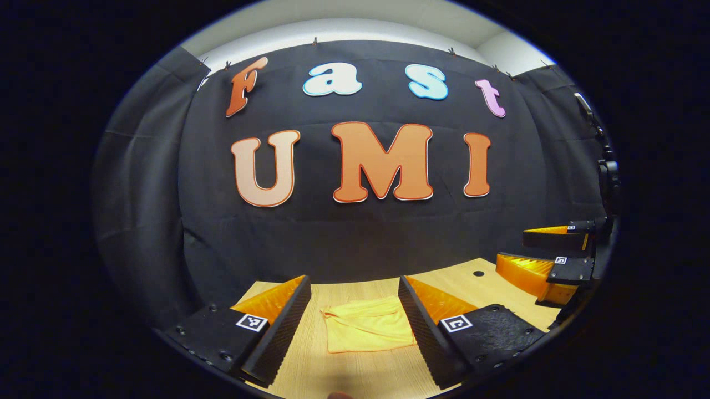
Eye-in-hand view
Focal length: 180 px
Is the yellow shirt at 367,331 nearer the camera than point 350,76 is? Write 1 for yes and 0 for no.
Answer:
1
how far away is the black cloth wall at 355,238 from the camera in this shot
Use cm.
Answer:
67.0 centimeters
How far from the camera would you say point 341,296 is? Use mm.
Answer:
569 millimeters
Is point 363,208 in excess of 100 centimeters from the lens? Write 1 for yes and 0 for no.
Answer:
0
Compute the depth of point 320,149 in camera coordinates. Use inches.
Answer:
23.9 inches
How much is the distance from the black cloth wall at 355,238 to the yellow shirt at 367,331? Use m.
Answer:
0.392 meters
